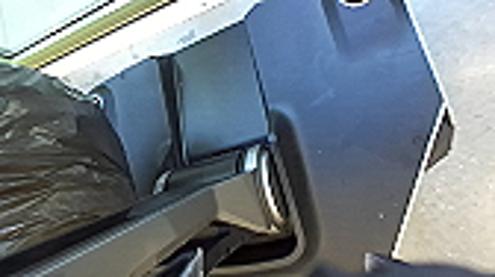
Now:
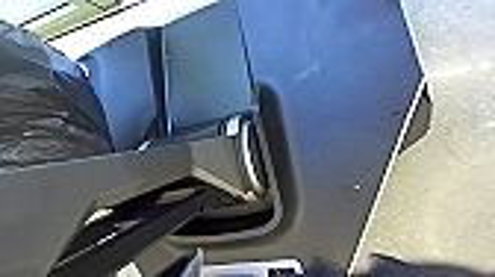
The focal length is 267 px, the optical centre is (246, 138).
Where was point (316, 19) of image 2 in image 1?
[329, 45]
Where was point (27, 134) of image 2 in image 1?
[54, 187]
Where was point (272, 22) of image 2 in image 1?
[284, 49]
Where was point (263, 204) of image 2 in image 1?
[285, 231]
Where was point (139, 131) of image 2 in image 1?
[157, 160]
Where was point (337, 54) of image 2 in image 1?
[352, 80]
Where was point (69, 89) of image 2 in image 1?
[91, 133]
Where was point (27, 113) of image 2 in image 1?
[52, 165]
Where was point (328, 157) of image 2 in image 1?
[348, 185]
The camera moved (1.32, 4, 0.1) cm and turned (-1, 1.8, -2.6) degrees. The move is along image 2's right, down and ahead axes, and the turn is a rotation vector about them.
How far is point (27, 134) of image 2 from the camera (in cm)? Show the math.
In image 1: (54, 187)
Lens distortion: small
Corrected for the turn = (54, 187) rotated by (1, -1.8, 2.6) degrees = (40, 174)
Disparity in y = 174 - 134 = 40 px
Pixels from centre = 174 - 138 = 36 px
Depth = (focal length × move down - pixels from centre × move ahead) / disparity = (267 × 4 - 36 × 0.1) / 40 = (1068 - 3.6) / 40 = 1064.4 / 40 = 26.6 cm
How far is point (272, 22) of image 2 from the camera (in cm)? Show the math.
In image 1: (284, 49)
Lens distortion: small
Corrected for the turn = (284, 49) rotated by (1, -1.8, 2.6) degrees = (280, 46)
Disparity in y = 46 - 22 = 24 px
Pixels from centre = 46 - 138 = -92 px
Depth = (focal length × move down - pixels from centre × move ahead) / disparity = (267 × 4 - (-92) × 0.1) / 24 = (1068 - (-9.2)) / 24 = 1077.2 / 24 = 44.9 cm
